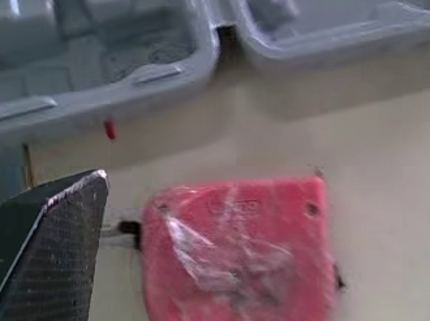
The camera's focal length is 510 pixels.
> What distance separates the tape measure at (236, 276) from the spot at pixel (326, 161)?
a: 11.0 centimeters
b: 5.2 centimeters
b
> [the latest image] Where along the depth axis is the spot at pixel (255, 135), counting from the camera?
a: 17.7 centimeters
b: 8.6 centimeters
a
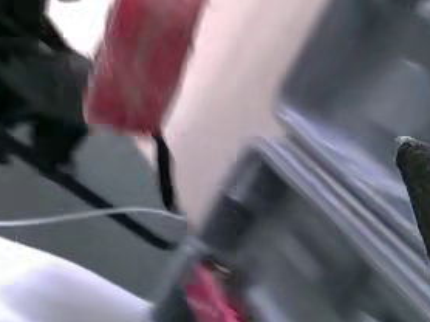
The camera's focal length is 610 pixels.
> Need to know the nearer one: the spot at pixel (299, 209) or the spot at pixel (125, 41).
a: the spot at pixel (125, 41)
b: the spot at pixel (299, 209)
a
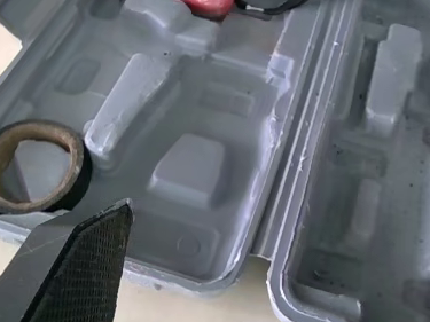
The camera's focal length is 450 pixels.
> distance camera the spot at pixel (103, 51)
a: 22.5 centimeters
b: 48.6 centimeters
a
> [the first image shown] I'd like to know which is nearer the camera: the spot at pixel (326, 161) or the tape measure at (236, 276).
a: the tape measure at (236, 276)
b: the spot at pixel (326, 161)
a
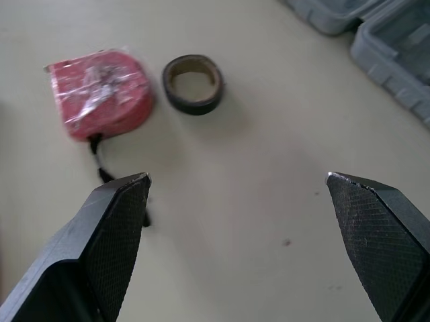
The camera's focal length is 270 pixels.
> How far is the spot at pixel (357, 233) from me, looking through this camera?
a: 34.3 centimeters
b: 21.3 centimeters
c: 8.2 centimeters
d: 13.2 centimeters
c
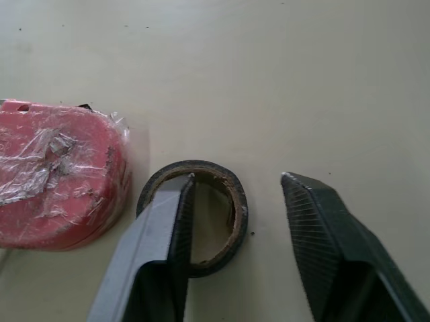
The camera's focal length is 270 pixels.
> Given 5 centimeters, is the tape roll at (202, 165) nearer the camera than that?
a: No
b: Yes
a
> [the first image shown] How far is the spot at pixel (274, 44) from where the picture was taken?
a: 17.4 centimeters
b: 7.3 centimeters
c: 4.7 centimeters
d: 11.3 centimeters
a
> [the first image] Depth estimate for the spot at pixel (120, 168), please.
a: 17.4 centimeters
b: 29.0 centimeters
a
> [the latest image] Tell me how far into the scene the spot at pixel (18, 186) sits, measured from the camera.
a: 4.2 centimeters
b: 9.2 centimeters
b
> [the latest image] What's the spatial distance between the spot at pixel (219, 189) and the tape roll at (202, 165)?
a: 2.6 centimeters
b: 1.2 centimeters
b
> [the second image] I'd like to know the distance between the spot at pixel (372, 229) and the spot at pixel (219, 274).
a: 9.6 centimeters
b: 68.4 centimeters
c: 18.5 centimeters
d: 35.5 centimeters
a
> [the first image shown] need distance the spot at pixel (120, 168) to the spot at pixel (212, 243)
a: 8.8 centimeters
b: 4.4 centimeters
b
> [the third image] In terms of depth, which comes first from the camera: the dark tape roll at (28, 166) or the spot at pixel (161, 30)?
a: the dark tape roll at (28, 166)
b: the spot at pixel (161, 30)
a
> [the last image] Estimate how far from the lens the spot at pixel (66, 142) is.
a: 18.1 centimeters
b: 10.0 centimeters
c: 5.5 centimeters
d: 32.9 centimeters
b
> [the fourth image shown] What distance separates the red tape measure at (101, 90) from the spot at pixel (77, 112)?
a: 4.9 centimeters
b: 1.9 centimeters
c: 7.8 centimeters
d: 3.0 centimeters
b
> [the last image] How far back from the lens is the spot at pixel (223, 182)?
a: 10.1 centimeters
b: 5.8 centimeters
a
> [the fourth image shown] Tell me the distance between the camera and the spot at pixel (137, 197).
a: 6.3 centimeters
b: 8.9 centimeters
b
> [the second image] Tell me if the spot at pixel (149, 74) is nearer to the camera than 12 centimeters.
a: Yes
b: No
b
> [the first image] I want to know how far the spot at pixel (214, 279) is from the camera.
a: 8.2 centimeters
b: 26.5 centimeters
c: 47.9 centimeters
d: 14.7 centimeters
d
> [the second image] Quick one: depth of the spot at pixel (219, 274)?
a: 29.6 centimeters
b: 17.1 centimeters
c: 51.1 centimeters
a
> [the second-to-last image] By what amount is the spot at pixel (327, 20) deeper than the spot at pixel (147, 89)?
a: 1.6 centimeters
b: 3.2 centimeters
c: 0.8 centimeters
b
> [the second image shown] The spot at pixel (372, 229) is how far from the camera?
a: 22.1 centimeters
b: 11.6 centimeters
a
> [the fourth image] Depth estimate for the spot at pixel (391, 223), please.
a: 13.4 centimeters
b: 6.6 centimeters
b
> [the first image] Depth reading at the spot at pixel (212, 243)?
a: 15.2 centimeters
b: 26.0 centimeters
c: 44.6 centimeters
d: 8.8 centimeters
a
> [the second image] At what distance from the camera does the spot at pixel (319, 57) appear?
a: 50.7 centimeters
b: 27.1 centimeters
b
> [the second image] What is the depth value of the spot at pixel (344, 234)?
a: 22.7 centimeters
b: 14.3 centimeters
a
